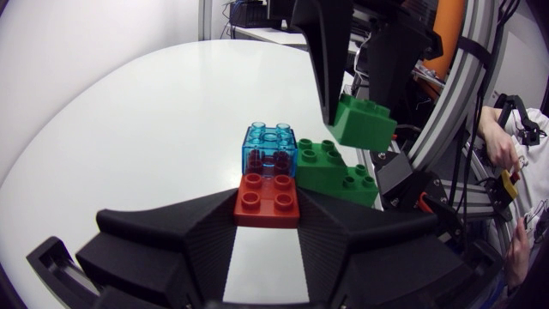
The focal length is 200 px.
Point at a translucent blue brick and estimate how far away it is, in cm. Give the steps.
Pixel: (269, 146)
Opposite edges: (242, 149), (297, 149)
Apparent size = 297 − 242 = 55 px
True size ≈ 3.1 cm
Distance = focal length × true size / apparent size = 200 × 3.1 / 55 = 11.3 cm
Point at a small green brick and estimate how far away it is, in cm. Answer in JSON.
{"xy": [363, 128], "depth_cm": 8.8}
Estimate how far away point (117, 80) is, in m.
0.517
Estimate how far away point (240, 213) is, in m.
0.087
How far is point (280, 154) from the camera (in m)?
0.110
